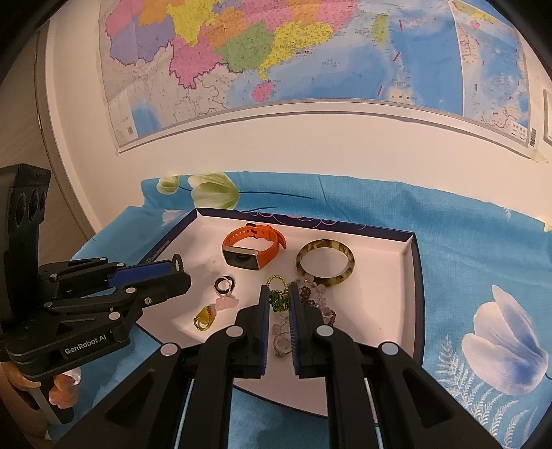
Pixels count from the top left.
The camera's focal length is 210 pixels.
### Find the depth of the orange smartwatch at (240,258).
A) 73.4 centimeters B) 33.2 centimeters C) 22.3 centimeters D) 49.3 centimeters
C

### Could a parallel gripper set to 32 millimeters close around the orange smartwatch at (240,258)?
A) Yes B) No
B

